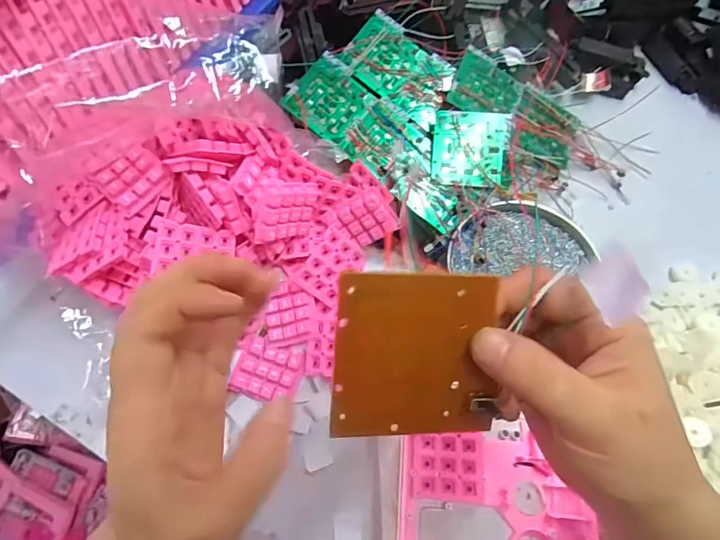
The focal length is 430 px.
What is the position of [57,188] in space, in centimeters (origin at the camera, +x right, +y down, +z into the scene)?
(-25.0, -6.7, 35.3)

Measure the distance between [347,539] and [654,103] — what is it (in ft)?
1.779

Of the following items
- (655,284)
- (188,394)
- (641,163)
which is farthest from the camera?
(641,163)

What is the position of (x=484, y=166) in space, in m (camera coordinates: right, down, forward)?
(0.122, -0.101, 0.418)

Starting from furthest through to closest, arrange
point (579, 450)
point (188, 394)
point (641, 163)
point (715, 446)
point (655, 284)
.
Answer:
1. point (641, 163)
2. point (655, 284)
3. point (715, 446)
4. point (188, 394)
5. point (579, 450)

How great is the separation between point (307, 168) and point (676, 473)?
31.2cm

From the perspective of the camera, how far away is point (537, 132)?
1.442ft

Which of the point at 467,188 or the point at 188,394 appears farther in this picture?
the point at 467,188

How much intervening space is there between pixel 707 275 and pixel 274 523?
1.457 ft

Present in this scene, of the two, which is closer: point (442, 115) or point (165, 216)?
point (165, 216)

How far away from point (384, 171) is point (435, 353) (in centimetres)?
26.8

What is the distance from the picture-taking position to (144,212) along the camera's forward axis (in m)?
0.349

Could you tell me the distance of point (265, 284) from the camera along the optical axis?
8.24 inches

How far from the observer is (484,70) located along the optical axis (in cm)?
43.5

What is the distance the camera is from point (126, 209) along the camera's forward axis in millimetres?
334

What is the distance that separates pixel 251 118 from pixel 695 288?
432 mm

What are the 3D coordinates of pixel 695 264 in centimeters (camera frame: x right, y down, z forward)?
(31.9, -0.5, 40.6)

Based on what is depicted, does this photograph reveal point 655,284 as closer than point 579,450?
No

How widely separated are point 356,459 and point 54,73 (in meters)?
0.428

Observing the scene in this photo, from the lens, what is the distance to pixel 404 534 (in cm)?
29.6

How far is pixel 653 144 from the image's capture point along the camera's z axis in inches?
18.14

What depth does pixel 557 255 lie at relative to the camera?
40.2 cm

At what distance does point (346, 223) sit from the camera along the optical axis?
38.9cm
